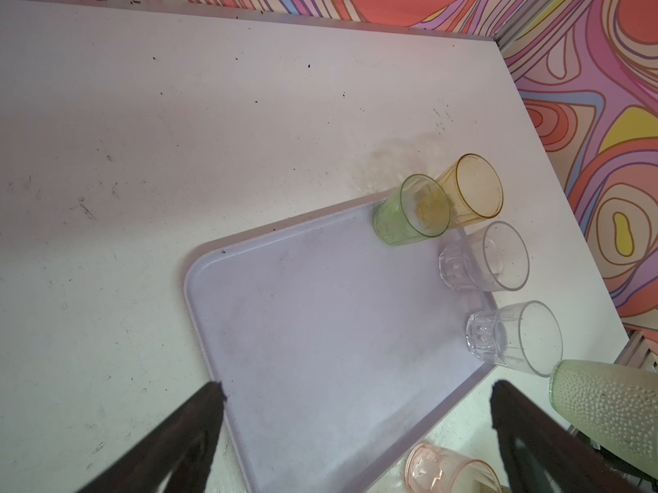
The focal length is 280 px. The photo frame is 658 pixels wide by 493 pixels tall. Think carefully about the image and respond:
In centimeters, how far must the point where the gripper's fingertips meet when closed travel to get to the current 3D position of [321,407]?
23.0

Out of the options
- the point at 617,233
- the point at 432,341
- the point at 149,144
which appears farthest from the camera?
the point at 617,233

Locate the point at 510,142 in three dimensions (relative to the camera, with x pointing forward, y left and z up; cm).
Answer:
(53.9, -38.3, 20.5)

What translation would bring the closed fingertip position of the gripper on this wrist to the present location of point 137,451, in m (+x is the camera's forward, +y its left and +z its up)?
(-0.023, 0.054, 0.004)

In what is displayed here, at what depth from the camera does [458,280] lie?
0.374 meters

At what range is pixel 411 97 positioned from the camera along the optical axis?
0.459 m

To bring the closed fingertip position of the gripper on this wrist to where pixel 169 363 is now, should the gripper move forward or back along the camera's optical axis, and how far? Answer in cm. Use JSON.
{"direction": "forward", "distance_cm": 17.1}

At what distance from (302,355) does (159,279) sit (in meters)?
0.156

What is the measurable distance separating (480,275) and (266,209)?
0.882 ft

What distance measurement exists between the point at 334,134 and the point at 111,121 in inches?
9.58

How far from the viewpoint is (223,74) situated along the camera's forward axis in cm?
34.7

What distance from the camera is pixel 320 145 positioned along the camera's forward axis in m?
0.373

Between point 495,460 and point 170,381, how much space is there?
411 mm

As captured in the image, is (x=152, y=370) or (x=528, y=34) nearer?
(x=152, y=370)

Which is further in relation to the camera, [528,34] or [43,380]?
[528,34]

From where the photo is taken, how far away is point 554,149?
0.614m

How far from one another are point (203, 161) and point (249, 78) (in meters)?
0.126

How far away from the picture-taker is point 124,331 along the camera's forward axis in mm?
260

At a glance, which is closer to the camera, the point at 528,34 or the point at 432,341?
the point at 432,341

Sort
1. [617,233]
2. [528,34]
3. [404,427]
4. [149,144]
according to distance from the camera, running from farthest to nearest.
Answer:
[528,34] → [617,233] → [404,427] → [149,144]

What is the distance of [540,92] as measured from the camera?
609 millimetres

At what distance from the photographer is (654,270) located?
513 millimetres

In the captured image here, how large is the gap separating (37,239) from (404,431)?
1.306ft

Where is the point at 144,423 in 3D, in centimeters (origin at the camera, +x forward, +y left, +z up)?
(25.0, 15.3, -13.9)

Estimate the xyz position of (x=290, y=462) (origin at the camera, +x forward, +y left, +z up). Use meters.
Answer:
(0.276, 0.035, -0.196)

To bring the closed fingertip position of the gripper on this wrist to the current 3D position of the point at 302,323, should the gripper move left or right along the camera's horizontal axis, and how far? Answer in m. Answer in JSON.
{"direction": "left", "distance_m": 0.036}

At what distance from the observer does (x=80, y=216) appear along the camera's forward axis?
0.883 feet
